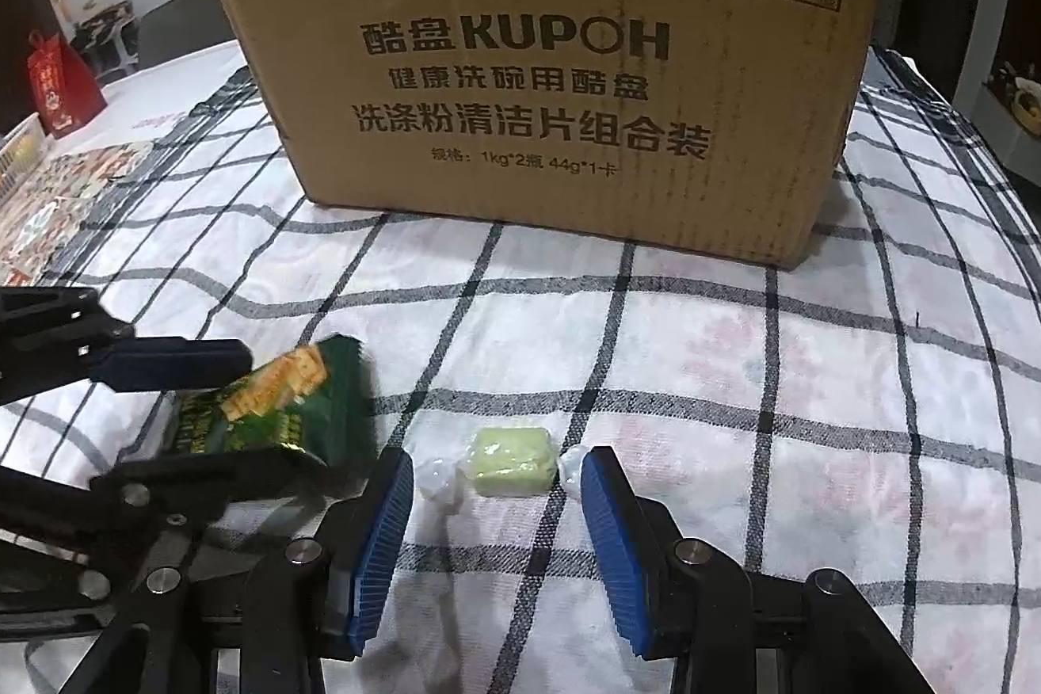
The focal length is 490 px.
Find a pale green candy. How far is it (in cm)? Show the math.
Position in the image: (509, 462)
Endpoints: (467, 461), (556, 461)
Size in pixels = 556 - 467 = 89 px
True size ≈ 2.6 cm
Depth = focal length · true size / size in pixels = 490 · 2.6 / 89 = 14.3 cm
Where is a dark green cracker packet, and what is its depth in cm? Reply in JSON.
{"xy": [302, 402], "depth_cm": 13.9}
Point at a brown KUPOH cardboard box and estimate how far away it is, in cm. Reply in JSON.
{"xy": [610, 36], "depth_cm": 12.3}
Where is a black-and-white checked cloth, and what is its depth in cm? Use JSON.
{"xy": [887, 412], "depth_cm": 12.9}
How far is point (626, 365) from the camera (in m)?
0.158
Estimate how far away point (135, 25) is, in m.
1.339
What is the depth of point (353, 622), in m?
0.066
